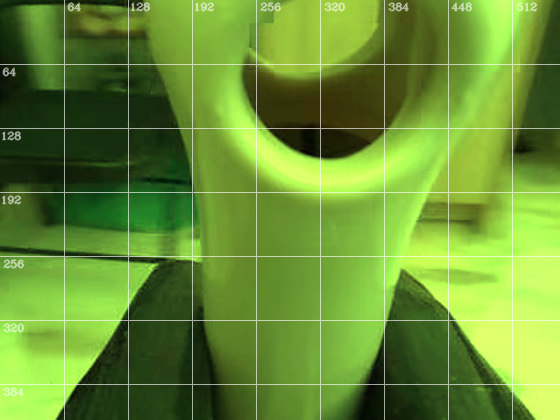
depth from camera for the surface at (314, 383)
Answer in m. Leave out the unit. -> 0.07
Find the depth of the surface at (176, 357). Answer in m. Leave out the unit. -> 0.07
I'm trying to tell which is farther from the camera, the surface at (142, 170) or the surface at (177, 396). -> surface at (142, 170)
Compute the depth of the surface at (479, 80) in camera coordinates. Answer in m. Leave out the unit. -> 0.06
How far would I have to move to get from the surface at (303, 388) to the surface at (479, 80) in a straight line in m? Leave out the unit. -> 0.04
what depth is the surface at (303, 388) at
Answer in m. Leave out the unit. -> 0.07
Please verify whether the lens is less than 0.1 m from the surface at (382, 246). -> Yes
